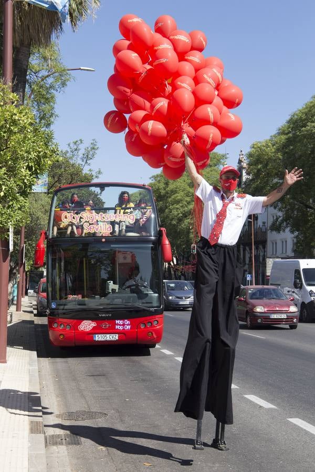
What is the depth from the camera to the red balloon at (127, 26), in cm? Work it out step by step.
Edges: (137, 16), (122, 37)
Physical size parallel to the image plane: about 27.1 cm
Size in pixels = sqrt((137 - 122)^2 + (37 - 16)^2) = 26 px
Focal length: about 720 px
Distance from the camera = focal length * physical size / size in pixels = 720 * 27.1 / 26 = 750.5 cm
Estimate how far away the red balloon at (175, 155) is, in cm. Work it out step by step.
Edges: (174, 142), (174, 168)
Physical size parallel to the image plane: about 25.6 cm
Size in pixels = 168 - 142 = 26 px
Distance from the camera = focal length * physical size / size in pixels = 720 * 25.6 / 26 = 708.9 cm
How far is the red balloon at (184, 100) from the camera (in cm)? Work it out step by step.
Edges: (182, 88), (182, 116)
Physical size parallel to the image plane: about 27.8 cm
Size in pixels = 116 - 88 = 28 px
Distance from the camera = focal length * physical size / size in pixels = 720 * 27.8 / 28 = 714.9 cm
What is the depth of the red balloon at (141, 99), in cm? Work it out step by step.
Edges: (128, 100), (151, 100)
Physical size parallel to the image plane: about 23.8 cm
Size in pixels = 151 - 128 = 23 px
Distance from the camera = focal length * physical size / size in pixels = 720 * 23.8 / 23 = 745.0 cm
